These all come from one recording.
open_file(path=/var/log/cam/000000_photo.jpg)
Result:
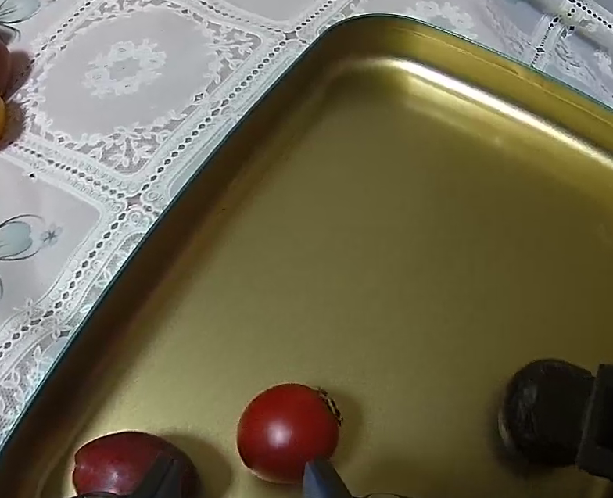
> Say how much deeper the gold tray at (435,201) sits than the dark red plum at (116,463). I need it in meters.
0.095
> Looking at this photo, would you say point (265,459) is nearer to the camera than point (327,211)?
Yes.
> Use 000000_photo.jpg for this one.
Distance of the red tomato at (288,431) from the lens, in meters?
0.181
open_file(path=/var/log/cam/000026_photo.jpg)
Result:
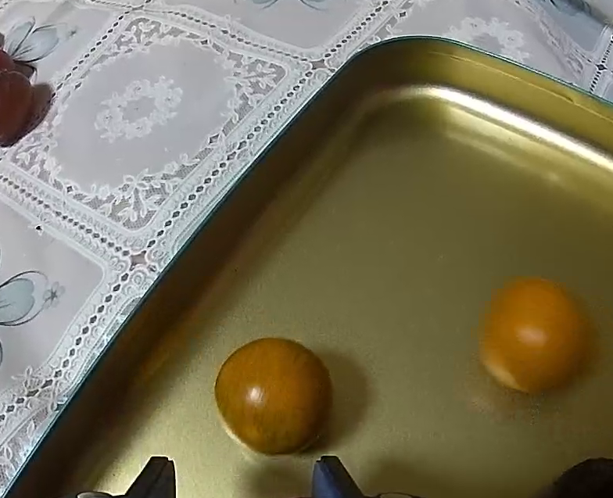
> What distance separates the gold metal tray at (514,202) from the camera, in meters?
0.233
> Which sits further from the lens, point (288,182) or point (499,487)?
point (288,182)
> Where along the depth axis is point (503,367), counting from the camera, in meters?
0.188
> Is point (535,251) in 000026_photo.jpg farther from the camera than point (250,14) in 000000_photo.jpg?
No.
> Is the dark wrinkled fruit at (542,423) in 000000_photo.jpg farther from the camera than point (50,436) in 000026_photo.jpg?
Yes.
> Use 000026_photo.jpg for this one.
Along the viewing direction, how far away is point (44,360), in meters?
0.211
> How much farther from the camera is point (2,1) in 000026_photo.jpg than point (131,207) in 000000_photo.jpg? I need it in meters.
0.110
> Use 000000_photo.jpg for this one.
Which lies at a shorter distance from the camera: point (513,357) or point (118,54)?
point (513,357)
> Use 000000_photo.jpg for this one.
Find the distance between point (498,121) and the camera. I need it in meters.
0.284
